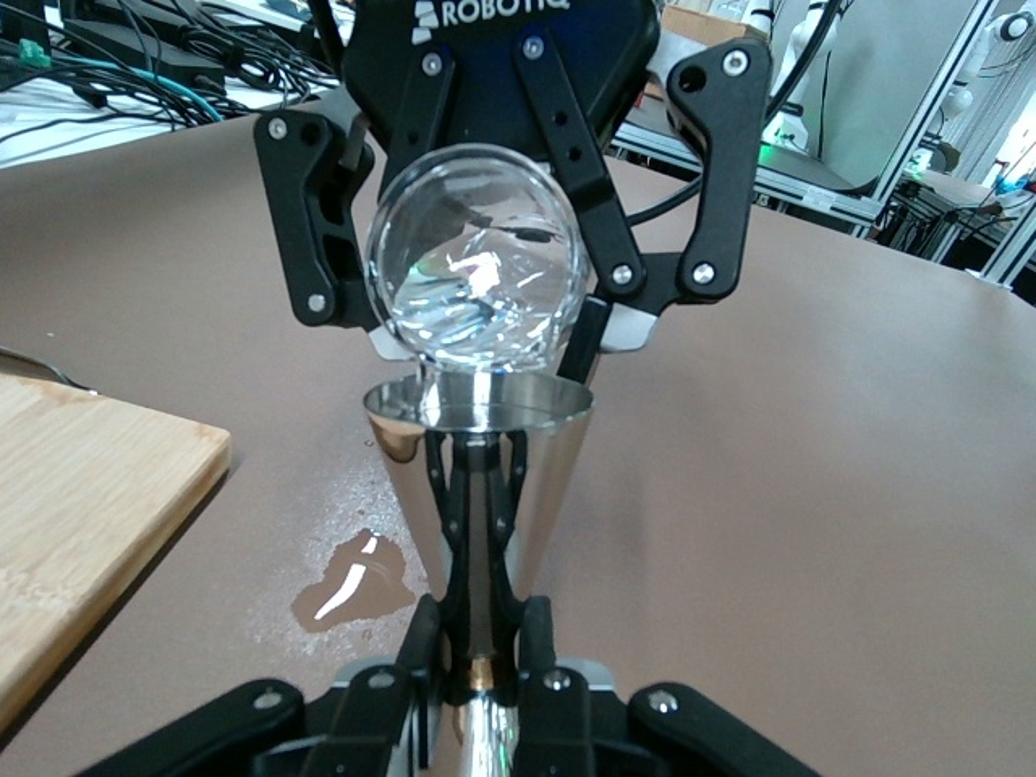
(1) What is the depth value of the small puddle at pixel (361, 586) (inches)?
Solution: Approximately 9.4 inches
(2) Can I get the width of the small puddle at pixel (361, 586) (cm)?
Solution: Approximately 4.2 centimetres
